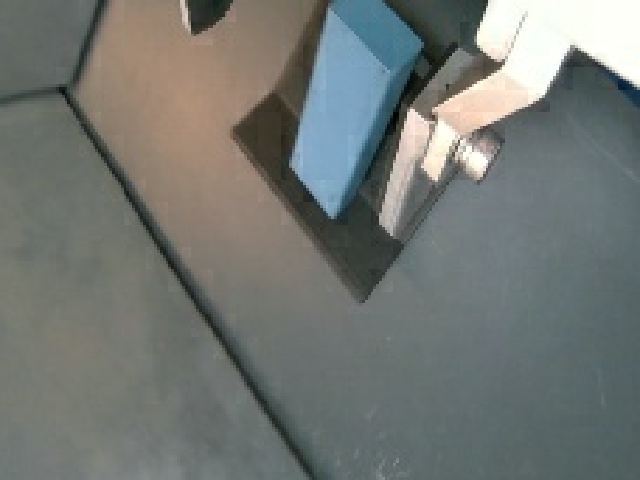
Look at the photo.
The z-distance from the camera to the block @ (366, 57) is 19.8 centimetres.
To fit around the block @ (366, 57), the fingers should spread 4.3 centimetres.
